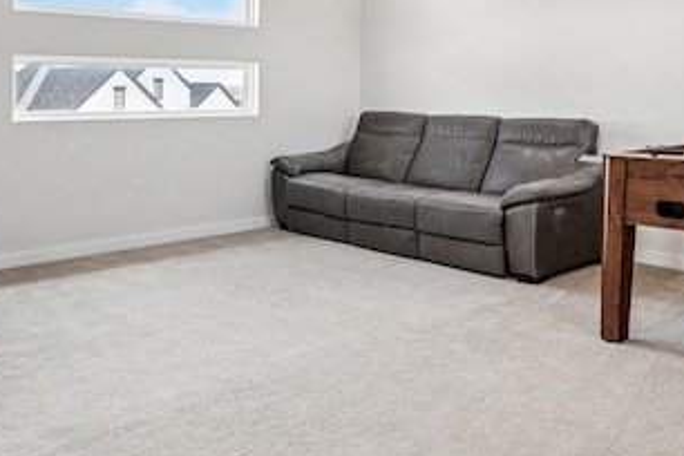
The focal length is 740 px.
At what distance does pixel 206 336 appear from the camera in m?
3.54

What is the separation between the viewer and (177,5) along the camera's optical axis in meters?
5.62

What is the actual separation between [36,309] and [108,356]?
96 centimetres

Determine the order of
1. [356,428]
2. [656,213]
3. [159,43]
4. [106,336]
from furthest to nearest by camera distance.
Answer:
[159,43] → [106,336] → [656,213] → [356,428]

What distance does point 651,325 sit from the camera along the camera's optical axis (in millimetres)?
3426

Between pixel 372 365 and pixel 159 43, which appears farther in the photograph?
pixel 159 43

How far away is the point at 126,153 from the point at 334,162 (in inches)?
63.7

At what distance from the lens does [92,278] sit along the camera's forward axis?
4729 millimetres

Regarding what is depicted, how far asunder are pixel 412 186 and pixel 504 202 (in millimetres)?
1296

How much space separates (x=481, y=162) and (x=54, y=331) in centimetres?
298

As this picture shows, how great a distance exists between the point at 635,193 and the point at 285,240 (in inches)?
122

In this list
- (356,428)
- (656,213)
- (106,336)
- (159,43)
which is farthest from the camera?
(159,43)

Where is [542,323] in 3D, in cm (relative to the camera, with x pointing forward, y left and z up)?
(352, -96, -46)

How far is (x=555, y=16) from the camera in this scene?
5.03 metres

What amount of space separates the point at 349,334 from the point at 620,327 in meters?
1.21

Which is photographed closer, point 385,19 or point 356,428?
point 356,428

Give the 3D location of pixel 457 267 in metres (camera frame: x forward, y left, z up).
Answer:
(4.63, -0.73, -0.24)

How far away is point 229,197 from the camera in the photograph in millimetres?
6042

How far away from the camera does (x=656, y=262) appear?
15.3 ft

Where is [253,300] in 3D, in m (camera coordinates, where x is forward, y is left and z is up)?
(4.09, 0.44, -0.37)

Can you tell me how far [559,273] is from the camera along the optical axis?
440cm

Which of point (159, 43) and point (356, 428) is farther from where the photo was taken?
point (159, 43)

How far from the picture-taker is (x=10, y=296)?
4401 millimetres
